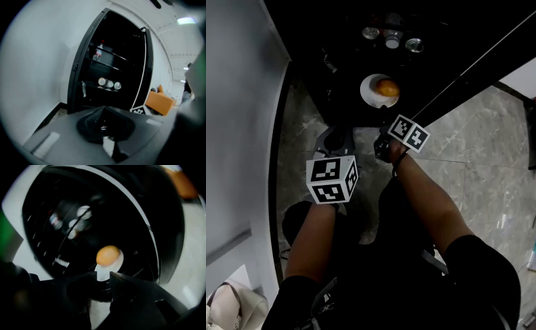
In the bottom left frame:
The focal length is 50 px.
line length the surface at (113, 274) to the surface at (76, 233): 252 mm
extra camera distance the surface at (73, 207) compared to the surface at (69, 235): 65 mm
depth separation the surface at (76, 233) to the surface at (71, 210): 72 mm
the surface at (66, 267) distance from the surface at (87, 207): 298 mm
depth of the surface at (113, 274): 84 mm
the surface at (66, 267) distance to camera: 206 mm
